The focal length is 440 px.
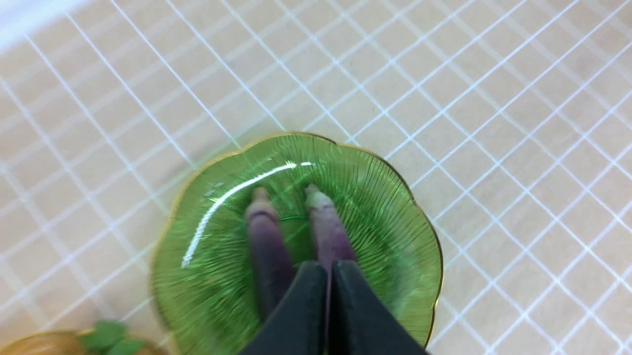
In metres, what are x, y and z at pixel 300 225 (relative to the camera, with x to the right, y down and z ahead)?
(-0.016, 0.040, 0.423)

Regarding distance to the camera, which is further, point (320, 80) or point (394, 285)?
point (320, 80)

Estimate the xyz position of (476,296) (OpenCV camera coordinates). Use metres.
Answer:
(0.145, 0.104, 0.411)

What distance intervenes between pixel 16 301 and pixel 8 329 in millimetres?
24

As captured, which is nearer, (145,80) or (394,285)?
(394,285)

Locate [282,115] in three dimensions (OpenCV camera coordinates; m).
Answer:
(-0.037, -0.071, 0.465)

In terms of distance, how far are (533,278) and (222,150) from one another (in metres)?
0.32

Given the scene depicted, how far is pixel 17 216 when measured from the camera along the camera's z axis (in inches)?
16.65

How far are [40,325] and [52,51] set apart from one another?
0.28 meters

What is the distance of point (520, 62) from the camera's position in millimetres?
494

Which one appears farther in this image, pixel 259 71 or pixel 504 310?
pixel 259 71

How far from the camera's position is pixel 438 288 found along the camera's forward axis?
0.40m

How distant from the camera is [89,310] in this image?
0.40m

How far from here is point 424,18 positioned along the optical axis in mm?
509

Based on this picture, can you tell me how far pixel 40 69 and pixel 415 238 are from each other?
0.42 meters

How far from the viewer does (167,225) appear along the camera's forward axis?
390 mm

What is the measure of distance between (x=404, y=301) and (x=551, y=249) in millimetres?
152

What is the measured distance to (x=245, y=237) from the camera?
40.3cm

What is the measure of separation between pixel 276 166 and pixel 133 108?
0.17 m

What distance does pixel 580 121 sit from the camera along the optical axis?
0.47 m

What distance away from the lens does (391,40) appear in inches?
19.60
